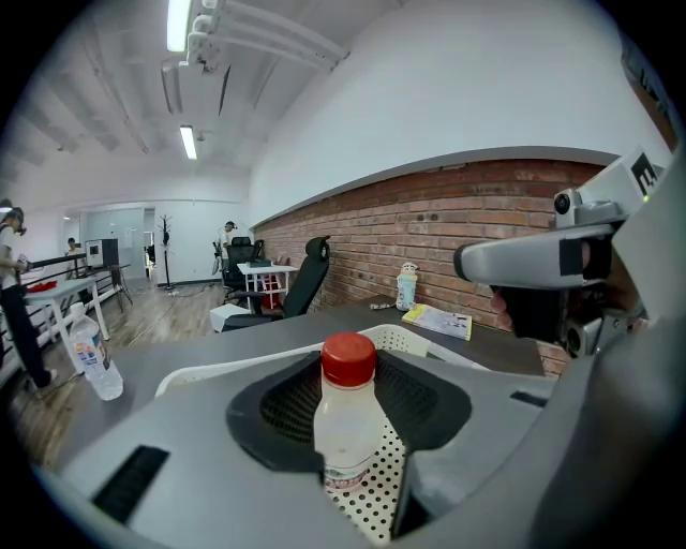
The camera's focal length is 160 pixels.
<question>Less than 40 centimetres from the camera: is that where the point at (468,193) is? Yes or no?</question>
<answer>No.</answer>
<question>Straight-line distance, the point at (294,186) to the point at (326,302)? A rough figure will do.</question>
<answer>About 122 centimetres, straight-line.</answer>
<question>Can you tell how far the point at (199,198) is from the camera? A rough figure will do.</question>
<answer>Roughly 307 centimetres from the viewpoint.</answer>
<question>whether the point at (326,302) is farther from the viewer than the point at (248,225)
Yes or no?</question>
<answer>No.</answer>
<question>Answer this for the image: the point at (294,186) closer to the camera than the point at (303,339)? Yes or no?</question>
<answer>No.</answer>
